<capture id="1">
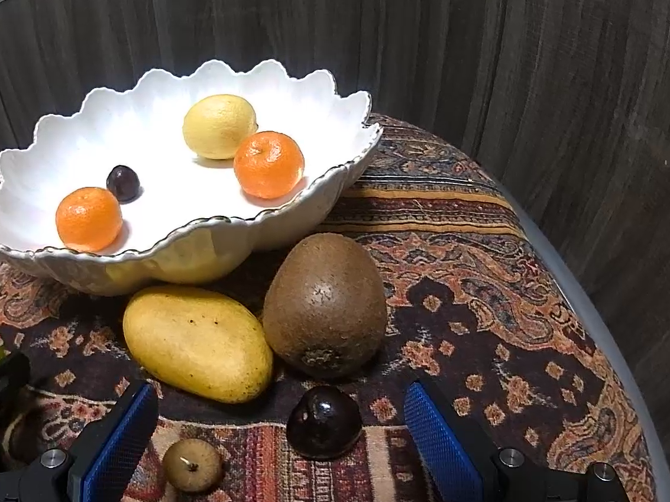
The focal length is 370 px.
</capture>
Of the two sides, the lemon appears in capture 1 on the left.
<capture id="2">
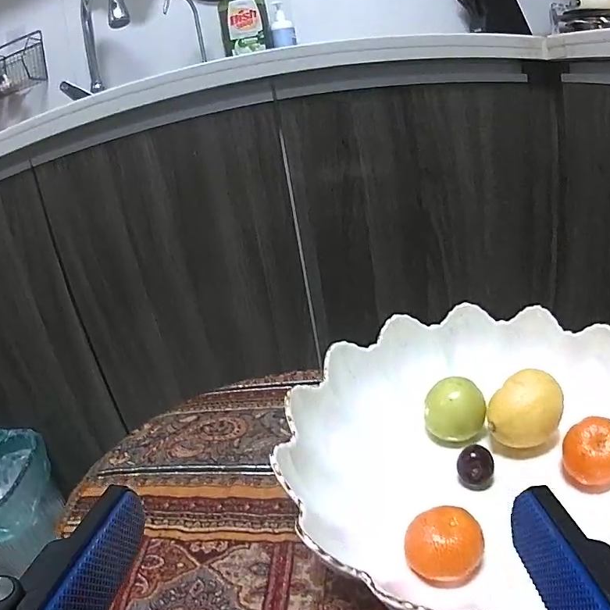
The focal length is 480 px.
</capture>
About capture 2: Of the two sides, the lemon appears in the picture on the right.
